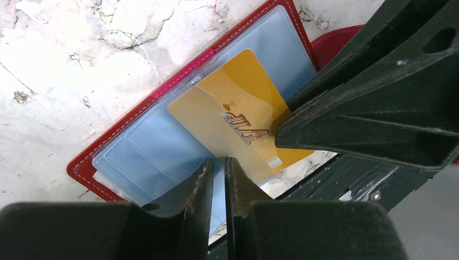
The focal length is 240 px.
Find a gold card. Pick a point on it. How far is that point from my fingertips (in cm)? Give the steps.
Where the fingertips would meet: at (220, 162), depth ~ 14.9 cm
Gold card: at (231, 110), depth ~ 13.0 cm
Ahead = object depth - fingertip depth = 13.0 - 14.9 = -1.9 cm
Right of the fingertips ~ 0.7 cm
Down from the fingertips ~ -3.1 cm
Straight-line distance = sqrt(ahead**2 + right**2 + down**2) = sqrt((-1.9)**2 + 0.7**2 + (-3.1)**2) = 3.7 cm
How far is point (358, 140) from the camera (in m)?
0.12
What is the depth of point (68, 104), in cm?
11.4
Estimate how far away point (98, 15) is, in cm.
10.8
